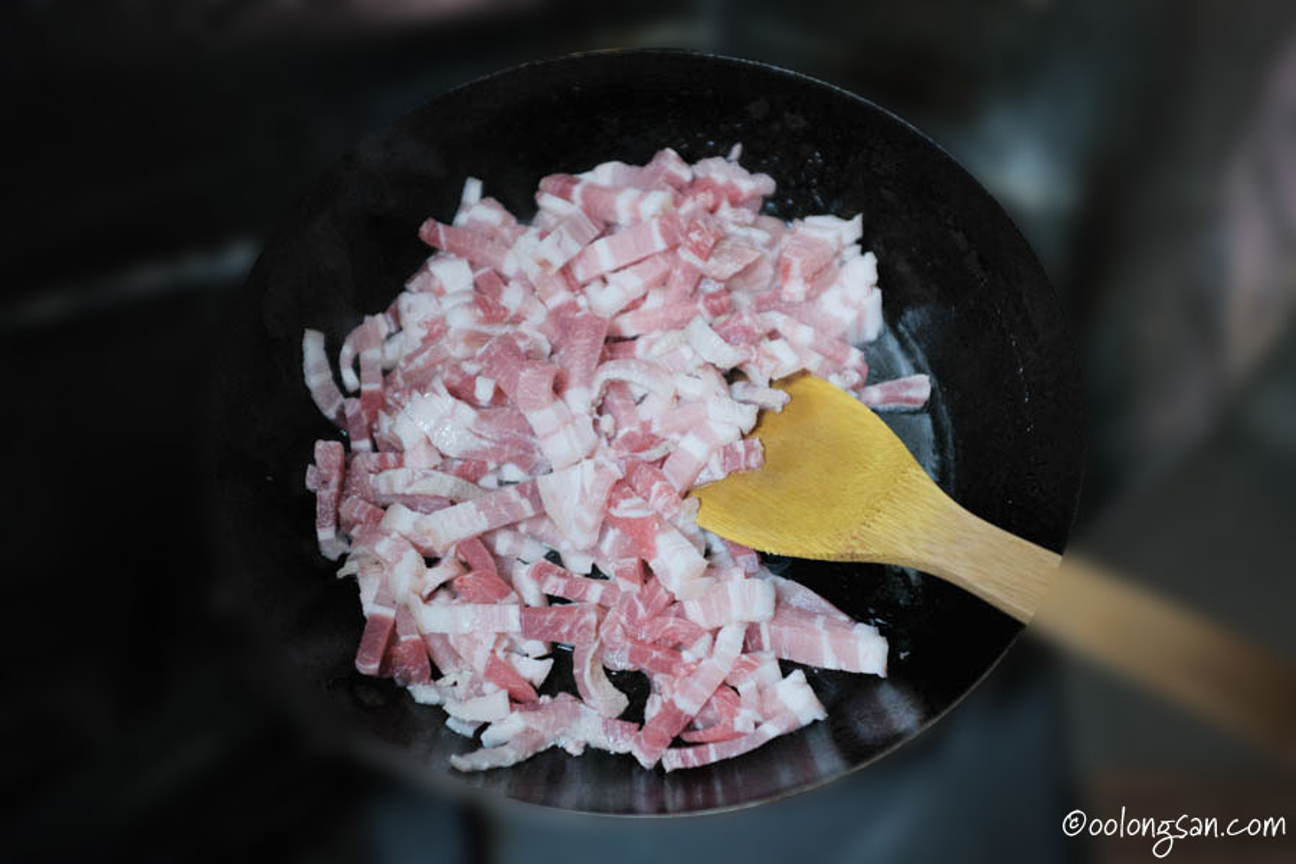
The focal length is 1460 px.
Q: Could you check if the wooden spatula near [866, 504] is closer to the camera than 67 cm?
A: yes
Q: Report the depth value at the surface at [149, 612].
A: about 46.3 cm
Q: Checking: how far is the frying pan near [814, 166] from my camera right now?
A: about 49.2 cm
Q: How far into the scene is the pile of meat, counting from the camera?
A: about 44.5 cm
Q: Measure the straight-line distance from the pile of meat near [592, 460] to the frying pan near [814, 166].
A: about 13.1 cm
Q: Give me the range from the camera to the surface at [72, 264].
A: about 49.1 cm
